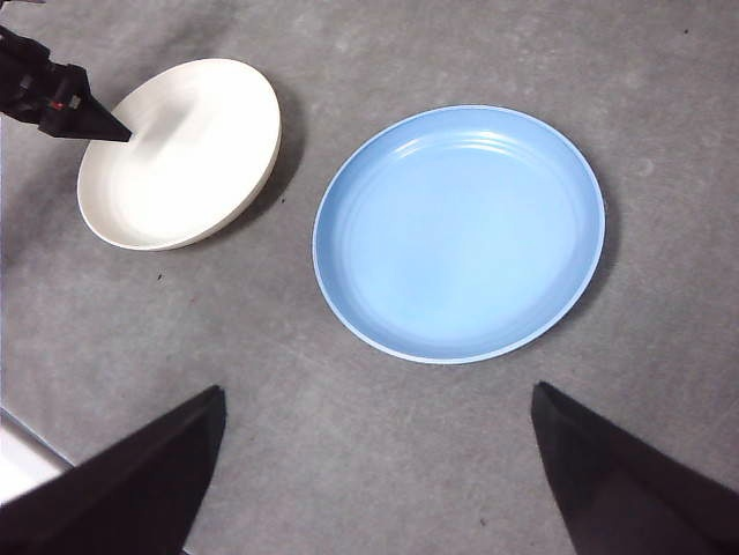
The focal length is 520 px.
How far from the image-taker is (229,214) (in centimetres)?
41.3

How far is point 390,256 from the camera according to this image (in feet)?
1.261

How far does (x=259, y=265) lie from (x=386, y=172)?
12.6 centimetres

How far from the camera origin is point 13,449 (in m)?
0.409

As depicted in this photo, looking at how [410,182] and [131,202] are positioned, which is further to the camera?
[131,202]

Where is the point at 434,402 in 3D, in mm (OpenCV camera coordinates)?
(36, 83, 339)

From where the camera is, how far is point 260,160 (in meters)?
0.450

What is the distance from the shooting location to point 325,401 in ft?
1.176

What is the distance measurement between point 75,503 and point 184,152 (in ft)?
1.505

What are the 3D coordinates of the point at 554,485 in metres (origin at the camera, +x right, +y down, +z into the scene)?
(0.037, 0.044, 0.110)

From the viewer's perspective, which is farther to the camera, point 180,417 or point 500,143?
point 500,143

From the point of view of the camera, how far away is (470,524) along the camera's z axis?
305 millimetres

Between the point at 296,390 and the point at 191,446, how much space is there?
27.0 centimetres

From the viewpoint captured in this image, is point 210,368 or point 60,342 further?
point 60,342

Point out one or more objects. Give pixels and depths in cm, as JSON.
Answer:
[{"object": "white plate", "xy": [180, 149], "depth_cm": 48.9}, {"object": "blue plate", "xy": [458, 232], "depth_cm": 37.9}, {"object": "desk", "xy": [345, 464], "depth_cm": 33.8}]

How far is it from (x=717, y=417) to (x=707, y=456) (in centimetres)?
2.2

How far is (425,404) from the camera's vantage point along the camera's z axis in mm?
340

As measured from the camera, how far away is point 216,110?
49.4 centimetres
